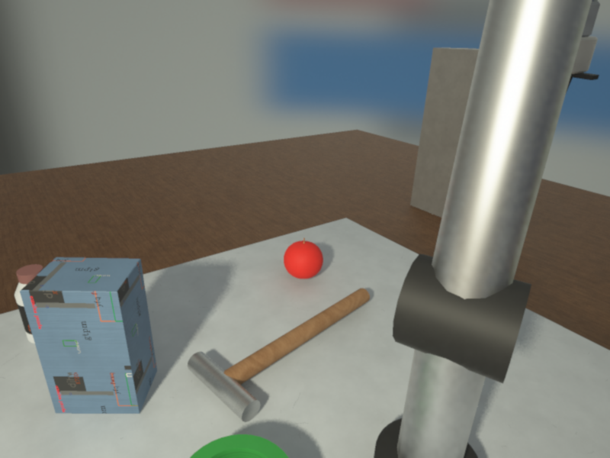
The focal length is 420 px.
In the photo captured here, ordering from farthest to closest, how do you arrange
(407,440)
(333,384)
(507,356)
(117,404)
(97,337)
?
1. (333,384)
2. (117,404)
3. (97,337)
4. (407,440)
5. (507,356)

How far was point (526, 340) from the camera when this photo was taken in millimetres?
618

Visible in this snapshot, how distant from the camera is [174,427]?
46.1 centimetres

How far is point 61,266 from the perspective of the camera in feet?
1.469

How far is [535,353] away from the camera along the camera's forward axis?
592 mm

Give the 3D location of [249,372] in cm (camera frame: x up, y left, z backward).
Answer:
(-17.6, 6.8, -51.6)

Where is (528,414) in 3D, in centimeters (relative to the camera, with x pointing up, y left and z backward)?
(-21.8, -26.3, -49.3)

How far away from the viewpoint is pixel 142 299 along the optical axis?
477 mm

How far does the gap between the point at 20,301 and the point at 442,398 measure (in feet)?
1.738

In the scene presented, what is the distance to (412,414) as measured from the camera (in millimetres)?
363

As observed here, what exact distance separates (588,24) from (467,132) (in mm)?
414

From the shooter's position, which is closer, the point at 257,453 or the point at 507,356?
the point at 507,356

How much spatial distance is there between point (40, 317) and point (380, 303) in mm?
475

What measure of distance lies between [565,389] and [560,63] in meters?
0.446

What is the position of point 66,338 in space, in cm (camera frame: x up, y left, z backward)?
(-11.2, 24.4, -43.0)

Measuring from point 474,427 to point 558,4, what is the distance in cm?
42.5

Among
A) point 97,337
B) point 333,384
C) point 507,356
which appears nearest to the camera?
point 507,356

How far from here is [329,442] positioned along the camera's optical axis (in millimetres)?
451

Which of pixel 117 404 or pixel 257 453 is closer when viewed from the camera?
pixel 257 453

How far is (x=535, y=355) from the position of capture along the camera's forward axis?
0.588m

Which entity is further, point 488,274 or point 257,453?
point 257,453

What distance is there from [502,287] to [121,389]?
15.77 inches

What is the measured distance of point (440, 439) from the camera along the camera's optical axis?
1.148ft
